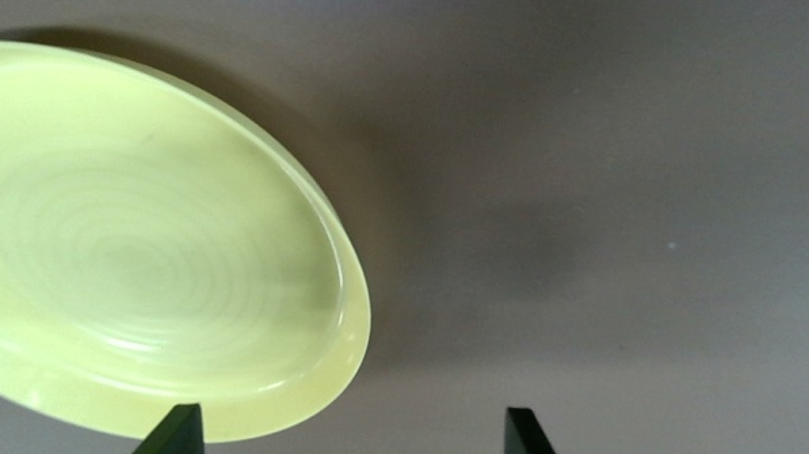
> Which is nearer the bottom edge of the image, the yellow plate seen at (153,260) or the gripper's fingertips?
The gripper's fingertips
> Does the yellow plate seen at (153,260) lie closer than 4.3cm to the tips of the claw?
No
